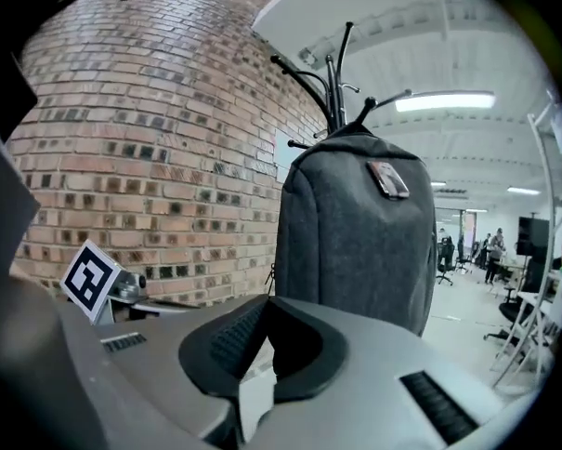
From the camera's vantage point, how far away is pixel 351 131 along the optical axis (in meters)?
0.220

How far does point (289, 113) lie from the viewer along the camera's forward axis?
30.26 inches

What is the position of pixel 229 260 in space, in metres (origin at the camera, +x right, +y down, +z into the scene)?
(-0.230, 0.162, 0.597)

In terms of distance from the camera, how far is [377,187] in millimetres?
164

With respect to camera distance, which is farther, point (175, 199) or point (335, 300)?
point (175, 199)

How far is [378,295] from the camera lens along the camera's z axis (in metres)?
0.129

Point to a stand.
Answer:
[334, 99]

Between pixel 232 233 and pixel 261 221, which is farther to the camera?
pixel 261 221

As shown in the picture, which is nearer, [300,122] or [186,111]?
[186,111]

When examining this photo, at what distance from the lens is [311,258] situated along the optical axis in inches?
6.21

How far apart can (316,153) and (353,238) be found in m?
0.132

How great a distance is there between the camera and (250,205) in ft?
2.128

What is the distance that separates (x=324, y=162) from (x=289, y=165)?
675 mm

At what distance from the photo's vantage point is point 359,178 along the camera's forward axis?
0.172 metres

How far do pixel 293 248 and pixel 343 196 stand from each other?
8.8cm

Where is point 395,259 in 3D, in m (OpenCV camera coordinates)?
(0.128, 0.038, 0.132)

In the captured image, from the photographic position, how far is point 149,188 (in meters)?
0.355

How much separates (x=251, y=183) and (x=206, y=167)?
0.216 metres
